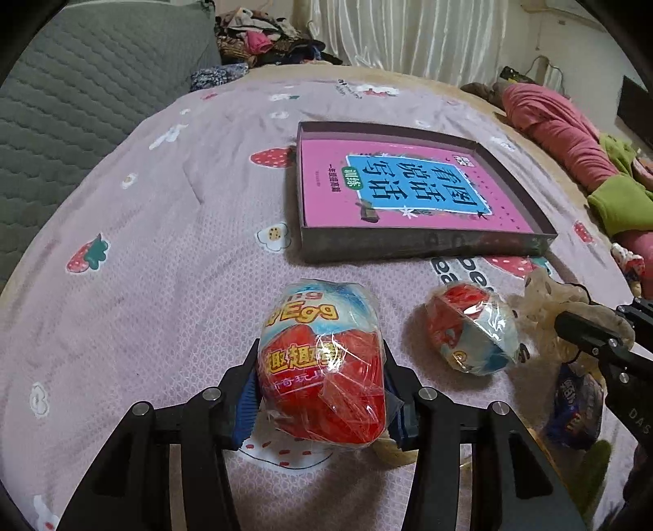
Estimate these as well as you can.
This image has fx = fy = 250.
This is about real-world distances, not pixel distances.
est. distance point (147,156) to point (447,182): 45.8 centimeters
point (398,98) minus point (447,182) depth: 23.0 centimeters
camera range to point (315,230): 18.3 centimeters
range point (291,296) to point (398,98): 67.0 centimeters
